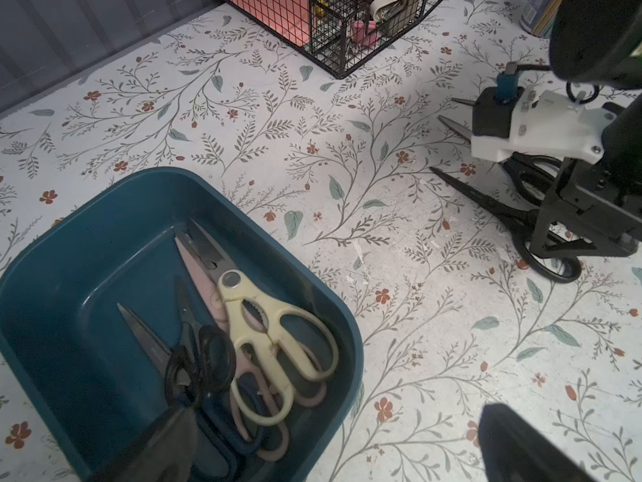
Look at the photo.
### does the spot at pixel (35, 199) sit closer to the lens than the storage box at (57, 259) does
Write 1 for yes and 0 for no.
0

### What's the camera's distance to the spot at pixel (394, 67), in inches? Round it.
approx. 17 inches

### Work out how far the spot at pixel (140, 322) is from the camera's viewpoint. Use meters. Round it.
approx. 0.26 meters

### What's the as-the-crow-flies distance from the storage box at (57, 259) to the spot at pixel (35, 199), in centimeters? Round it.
approx. 14 centimeters

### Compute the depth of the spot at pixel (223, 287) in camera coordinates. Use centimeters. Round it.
approx. 26 centimeters

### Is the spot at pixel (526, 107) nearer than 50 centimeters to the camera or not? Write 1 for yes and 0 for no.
1

